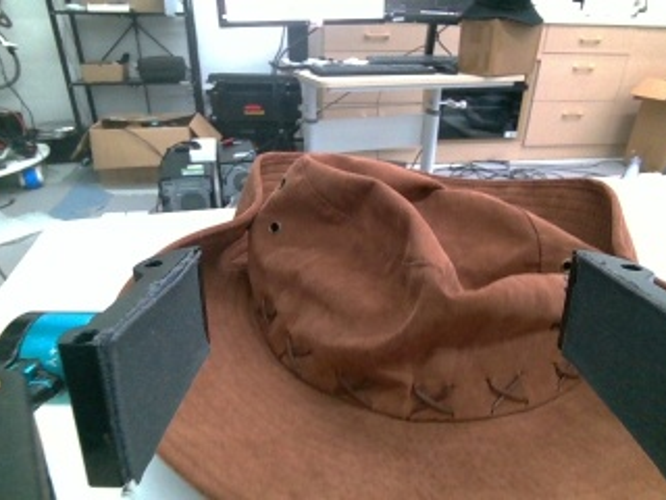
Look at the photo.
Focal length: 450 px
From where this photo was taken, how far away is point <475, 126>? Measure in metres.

2.89m

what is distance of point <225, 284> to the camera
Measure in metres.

0.30m

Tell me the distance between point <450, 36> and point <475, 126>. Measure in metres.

0.63m

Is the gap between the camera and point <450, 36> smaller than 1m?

no

